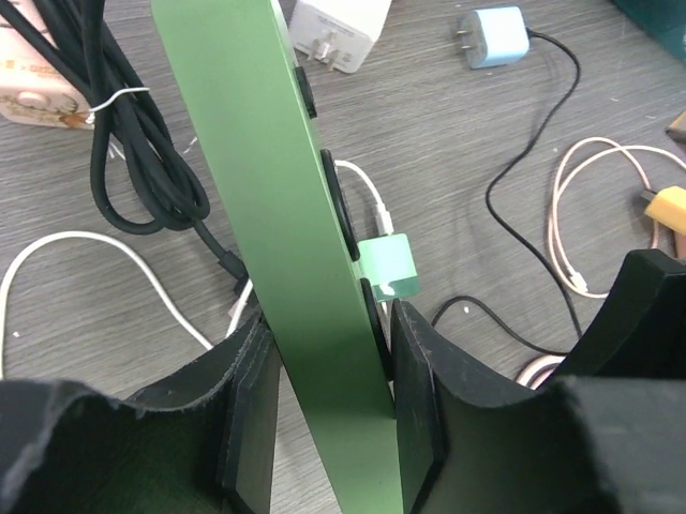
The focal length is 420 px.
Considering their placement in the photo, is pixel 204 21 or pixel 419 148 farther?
pixel 419 148

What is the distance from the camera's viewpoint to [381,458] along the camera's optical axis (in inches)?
5.27

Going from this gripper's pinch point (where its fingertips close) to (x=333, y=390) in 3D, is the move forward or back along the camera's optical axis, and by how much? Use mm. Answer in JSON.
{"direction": "back", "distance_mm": 25}

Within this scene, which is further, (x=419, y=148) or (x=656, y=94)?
(x=656, y=94)

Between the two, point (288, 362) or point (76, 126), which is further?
point (76, 126)

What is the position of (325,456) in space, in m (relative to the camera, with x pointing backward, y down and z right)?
(-0.134, 0.063, -0.006)

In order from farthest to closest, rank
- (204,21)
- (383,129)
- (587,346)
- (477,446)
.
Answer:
(383,129)
(587,346)
(204,21)
(477,446)

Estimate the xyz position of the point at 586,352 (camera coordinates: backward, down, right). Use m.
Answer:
(-0.159, 0.036, 0.093)

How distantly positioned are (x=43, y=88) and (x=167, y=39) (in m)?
0.165

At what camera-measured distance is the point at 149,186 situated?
0.240m

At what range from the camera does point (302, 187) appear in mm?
107

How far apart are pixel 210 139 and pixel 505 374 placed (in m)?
0.317

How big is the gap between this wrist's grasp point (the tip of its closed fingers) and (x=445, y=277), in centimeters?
20.3

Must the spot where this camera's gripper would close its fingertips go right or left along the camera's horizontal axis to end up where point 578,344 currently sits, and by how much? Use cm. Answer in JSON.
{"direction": "right", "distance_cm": 9.6}

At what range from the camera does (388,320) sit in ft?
0.994

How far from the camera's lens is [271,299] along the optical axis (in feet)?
0.380

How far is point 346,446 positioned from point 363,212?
0.208 m

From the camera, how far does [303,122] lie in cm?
10.2

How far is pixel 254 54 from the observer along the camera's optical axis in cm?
9.7

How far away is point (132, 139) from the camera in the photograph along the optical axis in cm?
22.4

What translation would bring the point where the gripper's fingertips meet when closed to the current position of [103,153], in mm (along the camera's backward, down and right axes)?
(-81, -77, -130)

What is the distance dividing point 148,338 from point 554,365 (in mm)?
320

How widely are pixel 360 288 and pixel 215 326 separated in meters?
0.183

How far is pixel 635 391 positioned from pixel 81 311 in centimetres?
28.9

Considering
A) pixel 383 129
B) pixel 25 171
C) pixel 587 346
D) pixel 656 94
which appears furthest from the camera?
pixel 656 94

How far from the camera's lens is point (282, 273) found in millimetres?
113

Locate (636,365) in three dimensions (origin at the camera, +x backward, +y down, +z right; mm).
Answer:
(-151, 39, 106)
